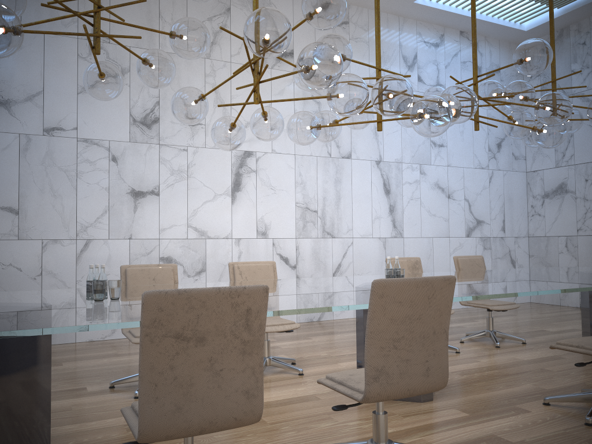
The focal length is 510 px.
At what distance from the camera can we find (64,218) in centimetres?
621

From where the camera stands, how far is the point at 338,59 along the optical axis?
3029mm

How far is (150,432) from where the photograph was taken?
6.19ft

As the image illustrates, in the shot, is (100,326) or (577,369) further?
(577,369)

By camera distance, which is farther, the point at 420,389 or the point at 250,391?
the point at 420,389

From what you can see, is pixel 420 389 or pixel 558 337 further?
pixel 558 337

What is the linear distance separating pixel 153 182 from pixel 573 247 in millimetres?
7198

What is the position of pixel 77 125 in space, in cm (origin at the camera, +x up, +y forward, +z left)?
(119, 634, 271)

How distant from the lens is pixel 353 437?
10.00 ft

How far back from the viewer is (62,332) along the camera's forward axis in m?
2.04

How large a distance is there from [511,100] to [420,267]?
6.99 feet

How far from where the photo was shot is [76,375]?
15.2 feet

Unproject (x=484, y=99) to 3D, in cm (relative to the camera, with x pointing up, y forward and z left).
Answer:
(108, 454, -167)

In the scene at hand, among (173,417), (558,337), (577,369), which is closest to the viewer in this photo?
(173,417)

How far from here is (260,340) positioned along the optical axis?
2078 mm

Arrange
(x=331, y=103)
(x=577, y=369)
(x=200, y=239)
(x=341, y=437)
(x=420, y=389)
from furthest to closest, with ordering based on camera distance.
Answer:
1. (x=200, y=239)
2. (x=577, y=369)
3. (x=331, y=103)
4. (x=341, y=437)
5. (x=420, y=389)

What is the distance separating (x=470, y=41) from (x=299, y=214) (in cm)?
481

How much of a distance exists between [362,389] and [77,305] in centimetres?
158

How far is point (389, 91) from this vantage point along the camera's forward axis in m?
3.33

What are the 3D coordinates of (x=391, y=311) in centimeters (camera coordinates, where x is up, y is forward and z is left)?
(-41, 234, -44)

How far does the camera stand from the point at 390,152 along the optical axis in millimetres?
8461

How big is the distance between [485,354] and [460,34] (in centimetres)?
630

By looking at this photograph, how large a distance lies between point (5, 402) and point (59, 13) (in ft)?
17.3
